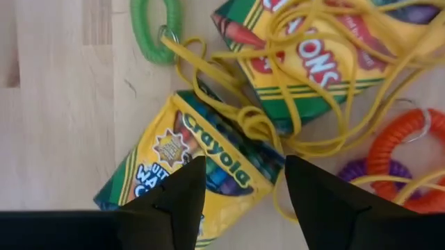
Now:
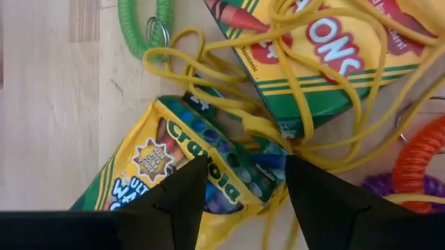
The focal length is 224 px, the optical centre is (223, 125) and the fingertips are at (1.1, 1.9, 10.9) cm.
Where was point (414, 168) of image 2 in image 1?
[383, 155]
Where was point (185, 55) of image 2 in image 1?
[193, 60]
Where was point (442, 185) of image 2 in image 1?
[403, 167]
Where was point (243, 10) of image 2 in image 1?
[244, 27]
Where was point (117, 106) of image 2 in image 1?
[131, 104]
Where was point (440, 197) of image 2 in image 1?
[402, 177]
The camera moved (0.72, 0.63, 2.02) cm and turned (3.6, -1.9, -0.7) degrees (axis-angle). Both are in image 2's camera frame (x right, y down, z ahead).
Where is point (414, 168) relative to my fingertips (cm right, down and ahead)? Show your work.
Match in image 1: (383, 155)
Lens distortion: small
With the camera's turn undone = (383, 155) rotated by (-3.6, 1.9, 0.7) degrees = (396, 172)
Shift in x = 396 - 414 = -18 px
Pixels from centre = 396 - 223 = 173 px
Depth = (focal length · move right - pixels from centre · move ahead) / shift = (224 · 0.72 - 173 · 2.02) / (-18) = (161.28 - 349.46) / (-18) = -188.18 / (-18) = 10.5 cm
Right of the camera = (x - centre x) · depth / focal length = (414 - 223) · 10.5 / 224 = 9.0 cm
Down from the camera = (y - centre y) · depth / focal length = (168 - 125) · 10.5 / 224 = 2.0 cm
Offset = (right, down, depth) - fingertips = (9.0, 2.0, 10.5) - (1.1, 1.9, 10.9) = (7.9, 0.1, -0.4) cm
Is that point where the fingertips would close? no
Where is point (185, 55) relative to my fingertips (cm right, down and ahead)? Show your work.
Match in image 1: (193, 60)
Lens distortion: small
With the camera's turn undone = (193, 60) rotated by (-3.6, 1.9, 0.7) degrees = (202, 75)
Shift in y = 75 - 55 = 20 px
Pixels from centre = 75 - 125 = -50 px
Depth = (focal length · move down - pixels from centre · move ahead) / shift = (224 · 0.63 - (-50) · 2.02) / 20 = (141.12 - (-101)) / 20 = 242.12 / 20 = 12.1 cm
Right of the camera = (x - centre x) · depth / focal length = (185 - 223) · 12.1 / 224 = -2.1 cm
Down from the camera = (y - centre y) · depth / focal length = (55 - 125) · 12.1 / 224 = -3.8 cm
Offset = (right, down, depth) - fingertips = (-2.1, -3.8, 12.1) - (1.1, 1.9, 10.9) = (-3.2, -5.7, 1.2) cm
Is that point where the fingertips would close? no
